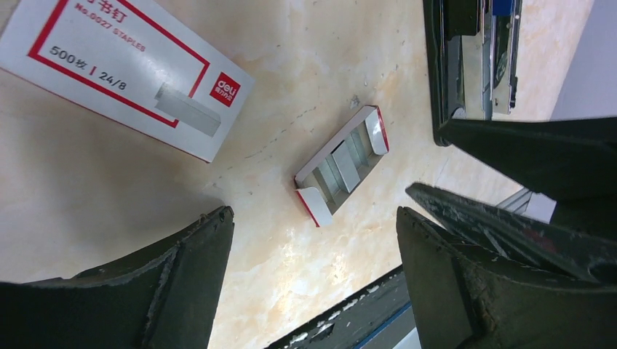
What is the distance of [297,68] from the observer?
154mm

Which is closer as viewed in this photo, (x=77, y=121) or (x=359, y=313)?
(x=77, y=121)

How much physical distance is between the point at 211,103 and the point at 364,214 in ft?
0.51

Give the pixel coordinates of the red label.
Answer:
(225, 89)

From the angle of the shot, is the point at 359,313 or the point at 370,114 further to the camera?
the point at 359,313

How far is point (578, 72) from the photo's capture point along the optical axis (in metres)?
0.60

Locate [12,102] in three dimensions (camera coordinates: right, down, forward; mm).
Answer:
(-86, -20, 89)

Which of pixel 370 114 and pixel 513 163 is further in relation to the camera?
pixel 370 114

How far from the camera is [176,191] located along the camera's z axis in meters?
0.13

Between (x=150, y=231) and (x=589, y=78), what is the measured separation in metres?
0.78

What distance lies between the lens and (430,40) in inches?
8.62

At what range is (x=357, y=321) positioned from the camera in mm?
293

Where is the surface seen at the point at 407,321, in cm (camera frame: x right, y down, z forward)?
(11.3, 17.7, 37.6)

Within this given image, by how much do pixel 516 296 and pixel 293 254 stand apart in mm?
149

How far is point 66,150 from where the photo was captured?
0.10 meters

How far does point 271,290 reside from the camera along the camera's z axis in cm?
19.5

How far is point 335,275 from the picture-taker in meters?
0.24

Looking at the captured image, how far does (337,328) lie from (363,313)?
0.04 metres
